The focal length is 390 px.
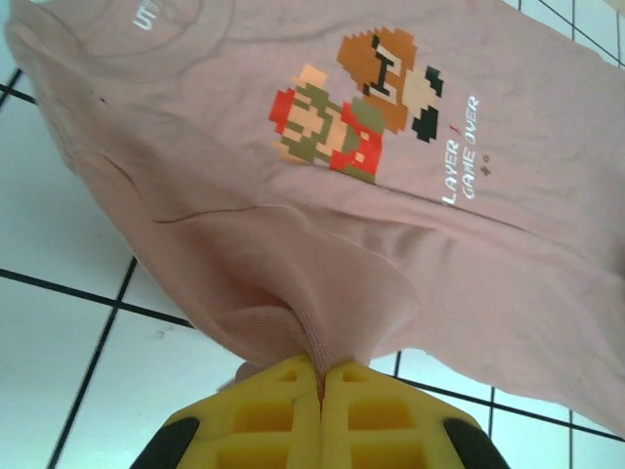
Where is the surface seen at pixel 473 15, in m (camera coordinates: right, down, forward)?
(0.180, -0.246, 0.424)

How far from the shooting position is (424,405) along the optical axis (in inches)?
2.69

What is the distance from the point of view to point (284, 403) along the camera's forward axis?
0.232 feet

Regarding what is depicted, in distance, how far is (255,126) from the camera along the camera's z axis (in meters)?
0.285

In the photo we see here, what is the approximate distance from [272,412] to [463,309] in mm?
288

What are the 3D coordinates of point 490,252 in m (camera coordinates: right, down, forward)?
(0.165, 0.014, 0.352)

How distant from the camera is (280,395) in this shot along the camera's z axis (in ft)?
0.236

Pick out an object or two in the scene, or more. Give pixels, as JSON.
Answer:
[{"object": "pink cloth", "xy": [293, 322]}]

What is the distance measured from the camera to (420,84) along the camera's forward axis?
36.6 centimetres

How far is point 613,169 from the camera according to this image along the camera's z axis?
0.471 meters

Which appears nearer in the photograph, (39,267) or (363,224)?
(39,267)

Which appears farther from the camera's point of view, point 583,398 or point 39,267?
point 583,398

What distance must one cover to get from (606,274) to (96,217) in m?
0.493

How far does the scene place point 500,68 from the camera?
0.423 meters

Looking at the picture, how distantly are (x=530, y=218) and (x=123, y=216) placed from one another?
0.370m

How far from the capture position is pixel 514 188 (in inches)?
15.23

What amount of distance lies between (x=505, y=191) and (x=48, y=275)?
1.258ft

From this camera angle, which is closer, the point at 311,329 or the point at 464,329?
the point at 311,329
